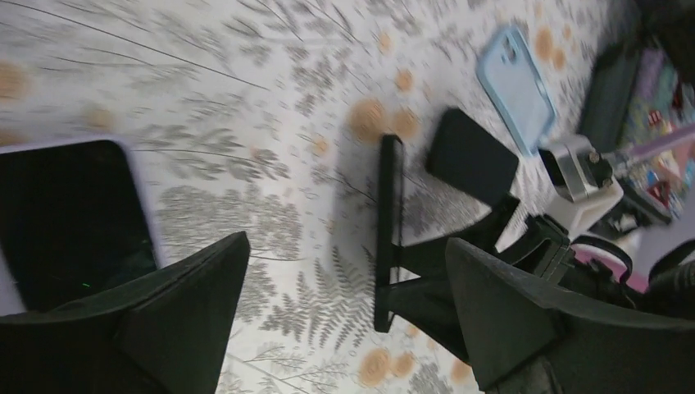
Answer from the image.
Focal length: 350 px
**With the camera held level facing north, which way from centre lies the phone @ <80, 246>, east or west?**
West.

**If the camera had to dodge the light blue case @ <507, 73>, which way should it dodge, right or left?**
Left.

